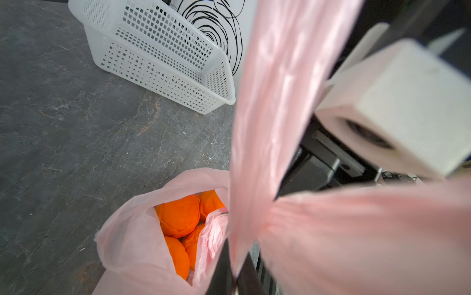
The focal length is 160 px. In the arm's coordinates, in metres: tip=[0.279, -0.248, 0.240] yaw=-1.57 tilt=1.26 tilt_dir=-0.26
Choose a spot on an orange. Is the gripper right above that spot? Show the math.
Orange: pixel (177, 213)
Spot straight below the gripper: (234, 242)
Offset right in the picture ≈ 0.027 m, ignoring height (the point only appears left of the landing spot because of the viewpoint)
Offset up in the picture ≈ 0.072 m
Picture right, in the arm's axes = (cos(yaw), sin(yaw)) = (cos(-1.57), sin(-1.57)) = (0.001, -1.000)
Picture up, in the arm's axes = (-sin(yaw), cos(yaw)) = (1.000, 0.001)
Move = offset right × picture right + offset up × picture up = 0.027 × (0.001, -1.000) + 0.072 × (1.000, 0.001) = (0.072, -0.027) m
Goal = tip + move = (0.279, -0.248) + (0.072, -0.027) = (0.351, -0.275) m
Length of the move = √(0.072² + (-0.027)²) = 0.077 m
Lined up (within 0.02 m)? 0.077 ≥ 0.02, so no
